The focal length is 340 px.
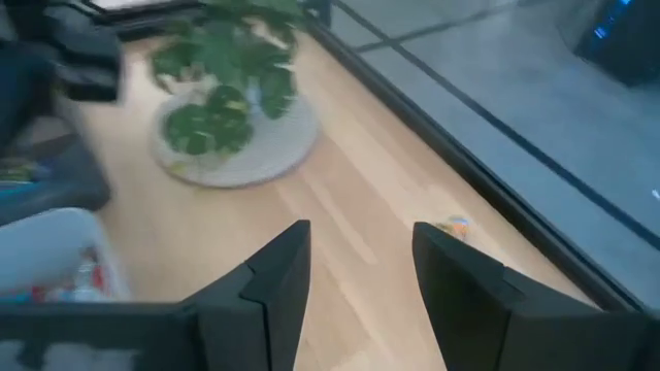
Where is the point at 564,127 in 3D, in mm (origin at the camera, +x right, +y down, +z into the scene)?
(1336, -333, 1875)

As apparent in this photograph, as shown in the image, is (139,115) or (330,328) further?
(139,115)

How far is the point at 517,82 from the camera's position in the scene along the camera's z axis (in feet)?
7.038

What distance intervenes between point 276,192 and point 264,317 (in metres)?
0.298

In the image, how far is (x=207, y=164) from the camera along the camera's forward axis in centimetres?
34.8

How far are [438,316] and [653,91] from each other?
2859 mm

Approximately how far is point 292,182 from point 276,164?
0.027 metres

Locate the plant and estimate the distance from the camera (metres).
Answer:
(222, 98), 0.326 metres

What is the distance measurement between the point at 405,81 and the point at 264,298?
215.8 cm

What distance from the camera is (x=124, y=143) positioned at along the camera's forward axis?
0.377 meters

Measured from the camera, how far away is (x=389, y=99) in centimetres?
44.8

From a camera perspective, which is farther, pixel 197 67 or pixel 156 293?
pixel 197 67

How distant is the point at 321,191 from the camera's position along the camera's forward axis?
360mm

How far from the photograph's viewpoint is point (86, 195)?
1.021 feet

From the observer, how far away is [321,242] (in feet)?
1.054

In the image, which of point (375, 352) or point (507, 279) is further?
point (375, 352)

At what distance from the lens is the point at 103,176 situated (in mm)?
328

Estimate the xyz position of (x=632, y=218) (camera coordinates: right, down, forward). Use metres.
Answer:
(1.368, 0.149, 1.489)
